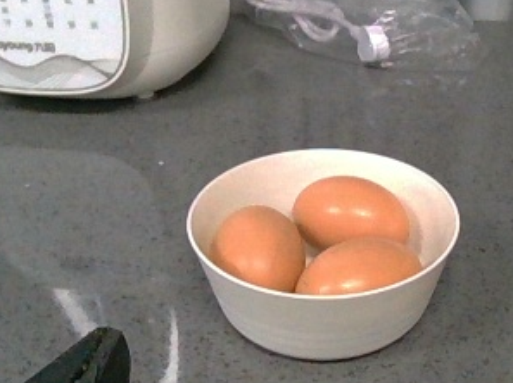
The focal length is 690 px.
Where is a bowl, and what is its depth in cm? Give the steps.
Pixel: (299, 326)
Endpoints: (196, 254), (448, 254)
Apparent size = 448 - 196 = 252 px
True size ≈ 10.8 cm
Distance = focal length · true size / apparent size = 690 · 10.8 / 252 = 29.6 cm
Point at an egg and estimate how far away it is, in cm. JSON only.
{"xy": [258, 245], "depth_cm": 29.2}
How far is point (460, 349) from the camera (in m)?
0.295
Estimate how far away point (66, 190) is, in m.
0.411
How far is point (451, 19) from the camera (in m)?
0.604
